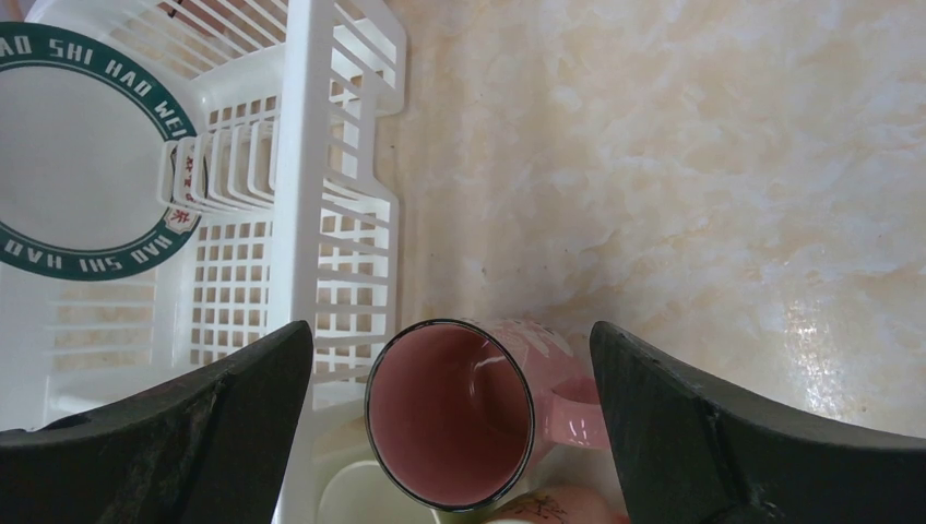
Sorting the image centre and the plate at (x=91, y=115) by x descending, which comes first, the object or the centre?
The centre.
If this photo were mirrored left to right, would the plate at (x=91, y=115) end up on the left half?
No.
